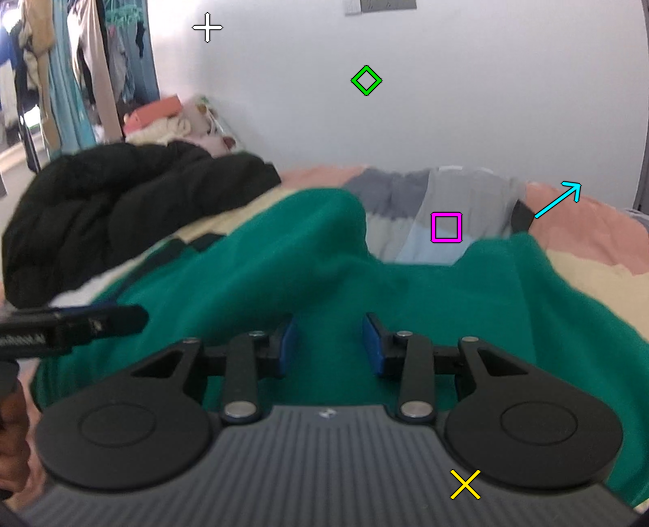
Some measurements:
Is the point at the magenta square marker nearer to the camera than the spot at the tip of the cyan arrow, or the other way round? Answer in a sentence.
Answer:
It's the point at the magenta square marker.
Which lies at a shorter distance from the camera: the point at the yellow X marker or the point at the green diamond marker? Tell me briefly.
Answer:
The point at the yellow X marker.
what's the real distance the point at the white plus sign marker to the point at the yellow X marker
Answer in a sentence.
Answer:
My estimate is 195.6 centimetres.
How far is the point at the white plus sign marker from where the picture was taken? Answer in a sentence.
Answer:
I'd say 124.3 centimetres.
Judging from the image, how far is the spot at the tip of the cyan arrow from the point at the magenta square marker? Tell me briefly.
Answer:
120.7 centimetres
